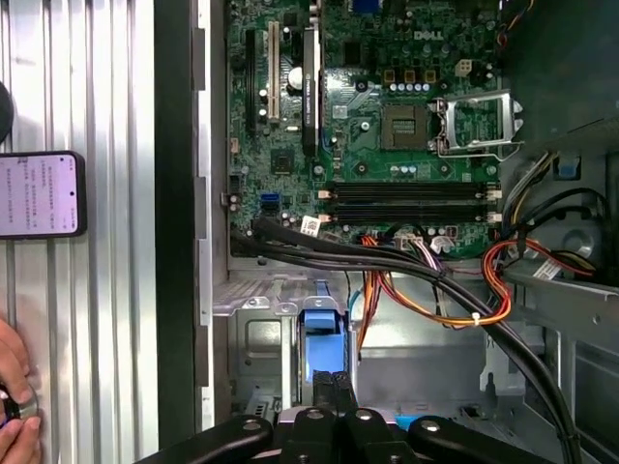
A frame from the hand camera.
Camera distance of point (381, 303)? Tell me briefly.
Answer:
Looks like 36.3cm.
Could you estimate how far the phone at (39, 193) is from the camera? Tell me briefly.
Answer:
Close to 34.7cm.
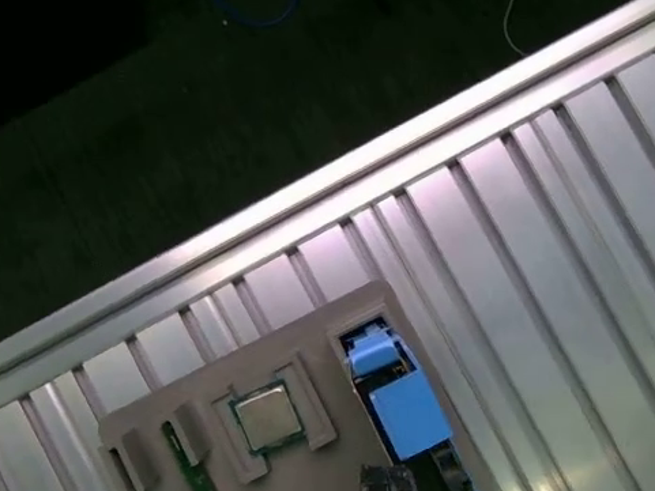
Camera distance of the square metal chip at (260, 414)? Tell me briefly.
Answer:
Looks like 32.4cm.
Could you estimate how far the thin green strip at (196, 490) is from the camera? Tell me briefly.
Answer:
Close to 31.5cm.
